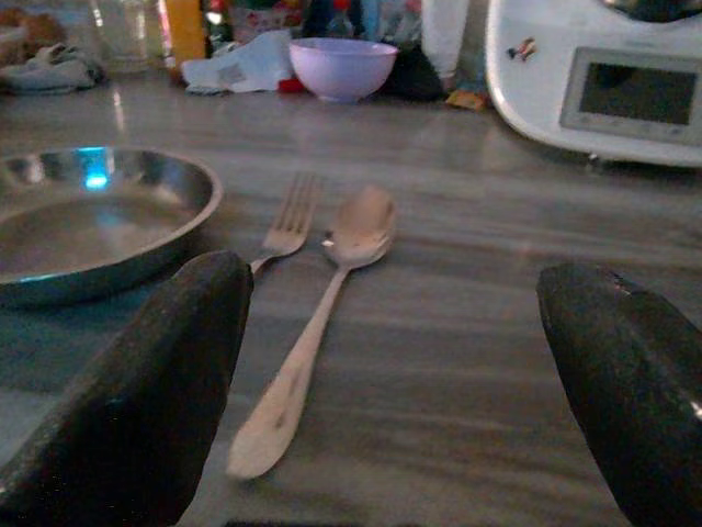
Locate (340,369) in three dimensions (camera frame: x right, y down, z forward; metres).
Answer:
(-0.003, 0.045, 0.176)

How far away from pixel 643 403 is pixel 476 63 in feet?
2.151

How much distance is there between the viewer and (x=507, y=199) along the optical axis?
333 millimetres

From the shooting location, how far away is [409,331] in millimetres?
198

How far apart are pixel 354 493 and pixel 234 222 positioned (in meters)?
0.181

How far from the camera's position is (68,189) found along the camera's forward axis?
0.274 metres

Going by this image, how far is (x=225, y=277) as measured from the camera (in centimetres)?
8.6

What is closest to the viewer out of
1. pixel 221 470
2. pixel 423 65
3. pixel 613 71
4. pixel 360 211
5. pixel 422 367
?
pixel 221 470

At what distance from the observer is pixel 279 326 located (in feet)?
0.637

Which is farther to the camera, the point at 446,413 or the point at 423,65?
the point at 423,65

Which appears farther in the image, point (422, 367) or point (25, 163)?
point (25, 163)

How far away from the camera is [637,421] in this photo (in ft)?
0.214

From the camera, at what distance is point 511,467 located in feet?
0.470

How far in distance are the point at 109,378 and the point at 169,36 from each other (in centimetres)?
63.2

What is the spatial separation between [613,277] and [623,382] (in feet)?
0.076

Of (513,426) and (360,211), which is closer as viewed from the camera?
(513,426)

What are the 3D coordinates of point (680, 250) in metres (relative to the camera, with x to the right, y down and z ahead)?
(0.213, -0.004, 0.280)

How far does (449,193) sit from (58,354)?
0.263m

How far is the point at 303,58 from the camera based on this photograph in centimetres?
53.6

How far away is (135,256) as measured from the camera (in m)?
0.186

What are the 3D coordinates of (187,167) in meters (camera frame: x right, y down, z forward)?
(-0.098, -0.055, 0.270)

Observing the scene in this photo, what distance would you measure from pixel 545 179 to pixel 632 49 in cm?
15.9

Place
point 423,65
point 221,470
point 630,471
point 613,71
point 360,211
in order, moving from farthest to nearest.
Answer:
point 423,65 → point 613,71 → point 360,211 → point 221,470 → point 630,471
